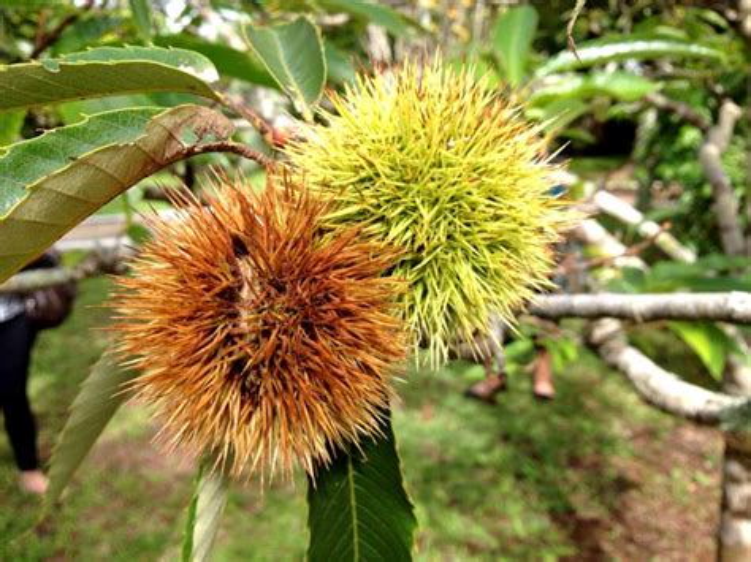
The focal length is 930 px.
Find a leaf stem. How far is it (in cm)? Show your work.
Location: (233, 149)
Edges: (187, 148), (274, 160)
Size in pixels = sqrt((274 - 187)^2 + (160 - 148)^2) = 88 px
Real size ≈ 2.3 cm
Distance = focal length * real size / size in pixels = 930 * 2.3 / 88 = 24.3 cm
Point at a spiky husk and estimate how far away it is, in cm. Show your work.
Location: (260, 331)
Edges: (165, 220), (355, 442)
Size in pixels = sqrt((355 - 165)^2 + (442 - 220)^2) = 292 px
Real size ≈ 7.2 cm
Distance = focal length * real size / size in pixels = 930 * 7.2 / 292 = 22.9 cm
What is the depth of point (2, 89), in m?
0.214
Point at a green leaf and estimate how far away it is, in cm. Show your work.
Location: (626, 53)
Edges: (537, 70), (720, 51)
Size in pixels = sqrt((720 - 537)^2 + (70 - 51)^2) = 184 px
Real size ≈ 7.2 cm
Distance = focal length * real size / size in pixels = 930 * 7.2 / 184 = 36.4 cm
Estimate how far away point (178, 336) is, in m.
0.227
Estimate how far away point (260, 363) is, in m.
0.226
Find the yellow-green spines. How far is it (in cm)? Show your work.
Location: (439, 193)
Edges: (360, 79), (518, 304)
Size in pixels = sqrt((518 - 360)^2 + (304 - 79)^2) = 275 px
Real size ≈ 7.1 cm
Distance = focal length * real size / size in pixels = 930 * 7.1 / 275 = 24.0 cm
